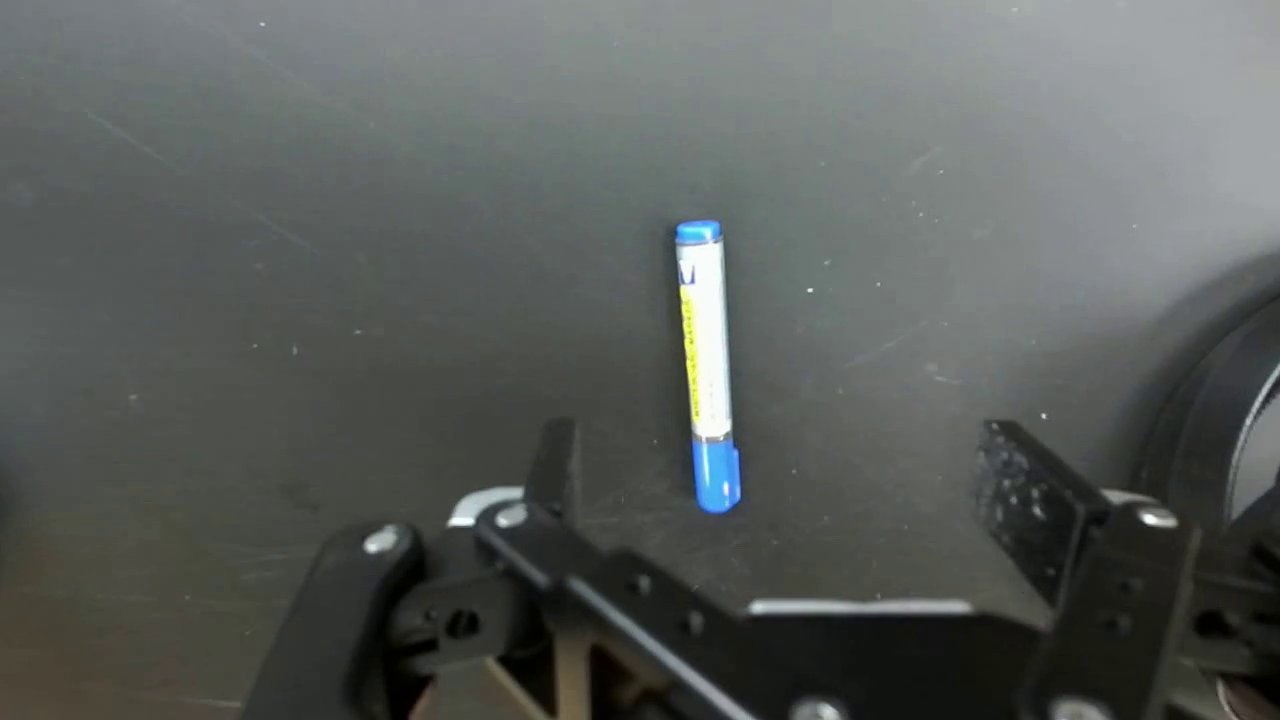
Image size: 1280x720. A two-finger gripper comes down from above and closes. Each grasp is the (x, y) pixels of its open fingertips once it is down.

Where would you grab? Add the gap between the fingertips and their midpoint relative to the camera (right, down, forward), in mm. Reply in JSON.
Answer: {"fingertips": [[663, 371], [753, 365]], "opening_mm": 39, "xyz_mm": [28, 2, 318]}

